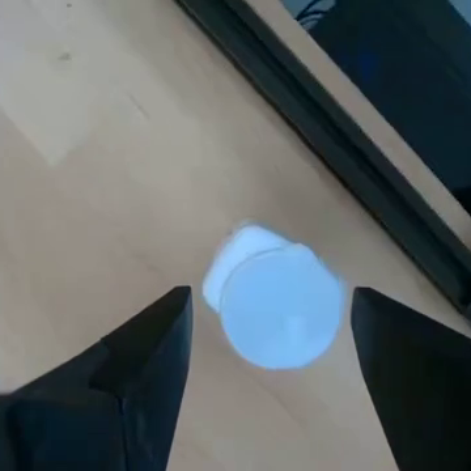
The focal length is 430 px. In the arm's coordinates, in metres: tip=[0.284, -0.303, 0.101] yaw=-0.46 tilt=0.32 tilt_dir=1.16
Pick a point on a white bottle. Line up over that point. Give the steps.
White bottle: at (274, 304)
Spot straight below the gripper: (269, 288)
Gap right in the picture ≈ 0.001 m
Gap up in the picture ≈ -0.005 m
Picture right, in the arm's axes = (cos(yaw), sin(yaw)) = (cos(-0.46), sin(-0.46)) = (0.896, -0.444)
Picture up, in the arm's axes = (-sin(yaw), cos(yaw)) = (0.444, 0.896)
Move = gap right · picture right + gap up · picture up = 0.001 · (0.896, -0.444) + (-0.005) · (0.444, 0.896) = (-0.001, -0.005) m
Goal = tip + move = (0.284, -0.303) + (-0.001, -0.005) = (0.283, -0.308) m
Distance to move = √((-0.001)² + (-0.005)²) = 0.005 m
Lined up to begin with (within 0.02 m)? 0.005 < 0.02, so yes
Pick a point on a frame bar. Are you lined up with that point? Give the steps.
Frame bar: at (339, 124)
Spot straight below the gripper: (269, 288)
Gap right in the picture ≈ 0.034 m
Gap up in the picture ≈ 0.064 m
Picture right, in the arm's axes = (cos(yaw), sin(yaw)) = (cos(-0.46), sin(-0.46)) = (0.896, -0.444)
Picture up, in the arm's axes = (-sin(yaw), cos(yaw)) = (0.444, 0.896)
Move = gap right · picture right + gap up · picture up = 0.034 · (0.896, -0.444) + 0.064 · (0.444, 0.896) = (0.059, 0.042) m
Goal = tip + move = (0.284, -0.303) + (0.059, 0.042) = (0.343, -0.261) m
Distance to move = √(0.059² + 0.042²) = 0.072 m
Lined up (within 0.02 m)? 0.072 ≥ 0.02, so no
